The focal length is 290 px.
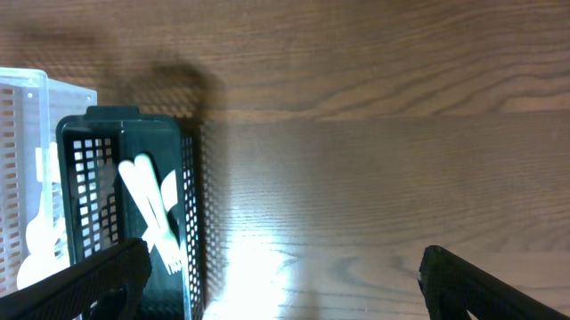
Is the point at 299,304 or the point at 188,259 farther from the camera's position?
the point at 299,304

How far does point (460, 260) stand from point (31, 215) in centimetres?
49.6

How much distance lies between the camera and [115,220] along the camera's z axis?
0.38 metres

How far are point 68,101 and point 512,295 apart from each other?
38.7 centimetres

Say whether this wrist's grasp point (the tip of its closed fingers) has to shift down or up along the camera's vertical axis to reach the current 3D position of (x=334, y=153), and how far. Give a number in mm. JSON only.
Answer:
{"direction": "up", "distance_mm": 42}

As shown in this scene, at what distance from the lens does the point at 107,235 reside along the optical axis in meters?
0.36

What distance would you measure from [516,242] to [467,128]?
0.16 meters

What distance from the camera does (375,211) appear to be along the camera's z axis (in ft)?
1.22

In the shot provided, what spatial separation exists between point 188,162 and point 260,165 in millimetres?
89

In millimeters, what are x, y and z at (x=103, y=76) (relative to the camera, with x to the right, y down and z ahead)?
(-230, -107, 369)

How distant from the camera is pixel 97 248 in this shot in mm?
344

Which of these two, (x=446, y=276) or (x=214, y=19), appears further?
(x=214, y=19)

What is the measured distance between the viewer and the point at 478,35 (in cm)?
34.1

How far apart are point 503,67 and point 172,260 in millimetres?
479

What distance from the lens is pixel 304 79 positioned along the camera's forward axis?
0.36 metres

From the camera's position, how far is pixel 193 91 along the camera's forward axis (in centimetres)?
36.6

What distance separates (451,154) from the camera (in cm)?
35.9

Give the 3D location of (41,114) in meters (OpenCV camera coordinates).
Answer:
(-0.242, -0.045, 0.287)

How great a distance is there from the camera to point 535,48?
33.9 cm

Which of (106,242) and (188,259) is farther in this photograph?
(106,242)

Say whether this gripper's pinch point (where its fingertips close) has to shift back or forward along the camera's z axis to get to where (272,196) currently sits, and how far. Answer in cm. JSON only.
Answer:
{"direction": "forward", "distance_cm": 28.3}

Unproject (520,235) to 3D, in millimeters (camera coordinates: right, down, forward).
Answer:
(305, 98, 367)

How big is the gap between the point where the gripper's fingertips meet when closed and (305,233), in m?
0.30

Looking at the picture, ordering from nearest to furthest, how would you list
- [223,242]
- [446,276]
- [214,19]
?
[446,276], [214,19], [223,242]

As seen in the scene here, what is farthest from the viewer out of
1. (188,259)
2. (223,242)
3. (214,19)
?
(223,242)

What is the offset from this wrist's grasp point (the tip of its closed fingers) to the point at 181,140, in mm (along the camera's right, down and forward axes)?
(-106, -54, 209)

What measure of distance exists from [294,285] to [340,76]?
283mm
